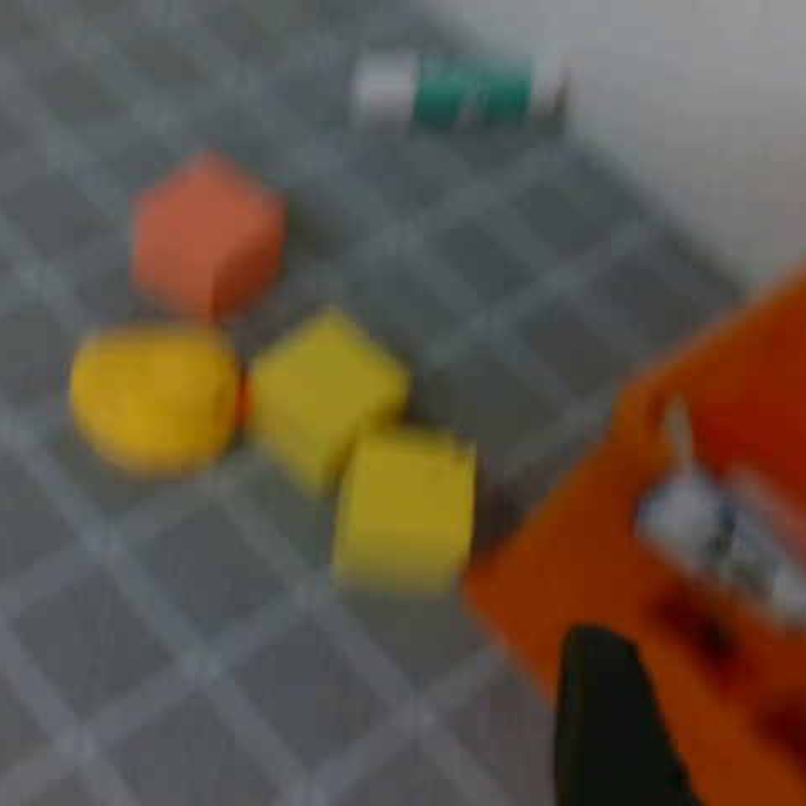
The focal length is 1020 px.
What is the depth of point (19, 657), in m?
0.273
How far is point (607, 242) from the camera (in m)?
0.379
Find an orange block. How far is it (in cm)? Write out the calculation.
Position in the image: (207, 225)
Edges: (136, 231), (282, 240)
Apparent span = √((282 − 136)² + (240 − 231)²) = 146 px
Actual span ≈ 4.7 cm
Depth = focal length × actual span / apparent span = 1020 × 4.7 / 146 = 32.8 cm
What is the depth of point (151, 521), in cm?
29.9
